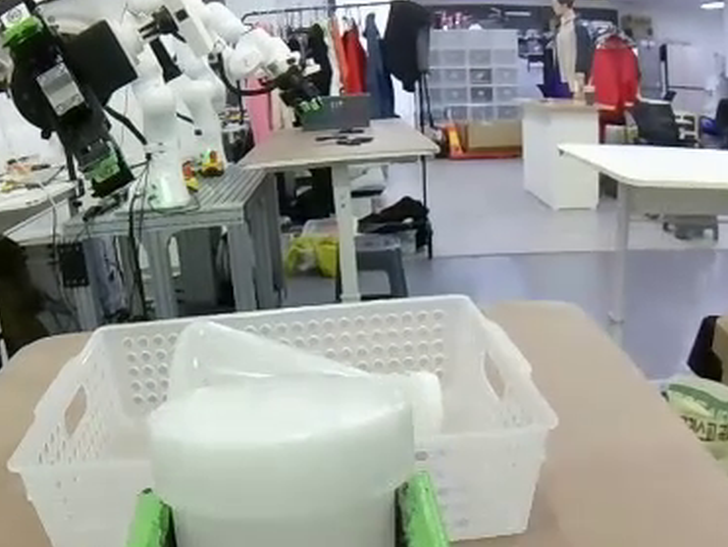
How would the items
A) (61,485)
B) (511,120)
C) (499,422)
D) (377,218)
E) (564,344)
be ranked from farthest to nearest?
(511,120) > (377,218) > (564,344) > (499,422) > (61,485)

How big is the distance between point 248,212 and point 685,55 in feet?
18.43

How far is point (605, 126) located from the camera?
565.9cm

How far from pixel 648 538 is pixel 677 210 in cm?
136.5

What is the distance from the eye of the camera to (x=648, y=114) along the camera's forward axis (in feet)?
18.06

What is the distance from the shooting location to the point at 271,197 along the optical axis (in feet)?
9.36

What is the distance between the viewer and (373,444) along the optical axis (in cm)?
12.5

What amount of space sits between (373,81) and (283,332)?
3.51 m

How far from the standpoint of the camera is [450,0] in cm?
620.9

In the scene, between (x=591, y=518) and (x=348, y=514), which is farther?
(x=591, y=518)

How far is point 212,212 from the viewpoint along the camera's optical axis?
6.909 ft

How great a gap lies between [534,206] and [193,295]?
3209 mm

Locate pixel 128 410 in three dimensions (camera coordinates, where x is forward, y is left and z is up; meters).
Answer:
(0.521, 0.181, -0.104)

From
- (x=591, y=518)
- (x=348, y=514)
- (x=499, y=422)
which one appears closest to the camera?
(x=348, y=514)

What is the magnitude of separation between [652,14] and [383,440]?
702.9 cm

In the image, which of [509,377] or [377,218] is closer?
[509,377]

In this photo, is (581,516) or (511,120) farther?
(511,120)

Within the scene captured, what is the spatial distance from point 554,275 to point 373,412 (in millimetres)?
3702

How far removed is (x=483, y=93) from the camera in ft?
21.24

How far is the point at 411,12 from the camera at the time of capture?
3.80 m

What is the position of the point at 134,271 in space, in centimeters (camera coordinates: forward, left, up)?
(232.7, 77.2, 1.6)

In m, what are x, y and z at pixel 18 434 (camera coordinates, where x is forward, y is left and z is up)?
(0.511, 0.274, -0.124)

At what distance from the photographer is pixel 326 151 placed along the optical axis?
2217 mm
